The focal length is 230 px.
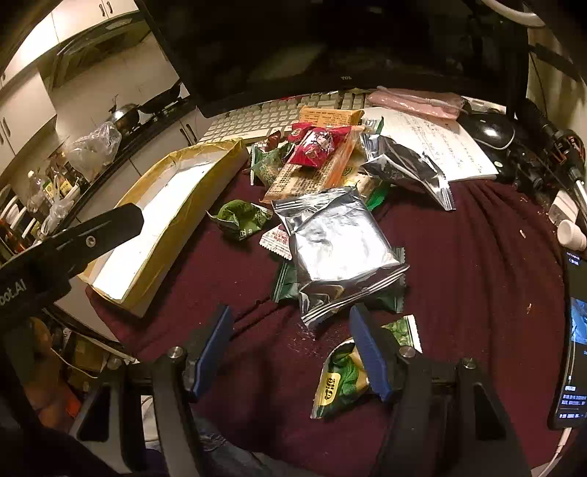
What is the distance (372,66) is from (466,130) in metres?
0.17

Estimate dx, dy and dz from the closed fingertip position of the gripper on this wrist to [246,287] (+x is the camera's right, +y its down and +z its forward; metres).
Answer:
(-0.036, -0.006, 0.040)

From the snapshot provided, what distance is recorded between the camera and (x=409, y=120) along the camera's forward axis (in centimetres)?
23.5

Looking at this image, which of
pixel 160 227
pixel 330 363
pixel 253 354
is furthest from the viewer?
pixel 160 227

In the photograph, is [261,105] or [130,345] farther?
[261,105]

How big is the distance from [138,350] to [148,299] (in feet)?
0.17

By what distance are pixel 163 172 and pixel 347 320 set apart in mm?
386

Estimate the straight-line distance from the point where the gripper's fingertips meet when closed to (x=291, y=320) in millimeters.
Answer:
19

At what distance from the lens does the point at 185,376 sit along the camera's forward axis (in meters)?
0.06

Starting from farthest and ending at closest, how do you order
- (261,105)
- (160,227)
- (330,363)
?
(261,105), (160,227), (330,363)

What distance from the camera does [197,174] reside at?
1.076 ft

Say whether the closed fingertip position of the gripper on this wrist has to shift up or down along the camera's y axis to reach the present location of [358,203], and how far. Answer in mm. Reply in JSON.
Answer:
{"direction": "up", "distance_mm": 67}

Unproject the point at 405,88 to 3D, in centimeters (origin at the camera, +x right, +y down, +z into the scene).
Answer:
(17.6, -24.6, 25.2)

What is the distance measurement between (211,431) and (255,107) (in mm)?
477

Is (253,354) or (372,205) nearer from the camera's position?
(253,354)

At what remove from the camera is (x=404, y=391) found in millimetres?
52

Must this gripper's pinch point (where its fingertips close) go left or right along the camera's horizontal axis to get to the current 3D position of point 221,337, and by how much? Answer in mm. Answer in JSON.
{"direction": "left", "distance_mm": 32}

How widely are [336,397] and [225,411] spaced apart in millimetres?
71

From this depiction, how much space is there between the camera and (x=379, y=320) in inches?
5.05

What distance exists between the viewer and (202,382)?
6.4 centimetres

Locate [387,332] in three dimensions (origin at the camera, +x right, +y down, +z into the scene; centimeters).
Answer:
(4.0, 3.5, 8.4)

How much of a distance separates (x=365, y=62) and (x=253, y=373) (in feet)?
1.31

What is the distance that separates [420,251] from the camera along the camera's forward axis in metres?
0.15

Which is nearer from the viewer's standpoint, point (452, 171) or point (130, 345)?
point (130, 345)

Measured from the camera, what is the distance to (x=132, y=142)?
81.5cm

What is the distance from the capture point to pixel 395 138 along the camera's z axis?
0.23 meters

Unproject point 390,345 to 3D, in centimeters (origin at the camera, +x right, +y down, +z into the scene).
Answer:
(3.8, 3.8, 7.6)
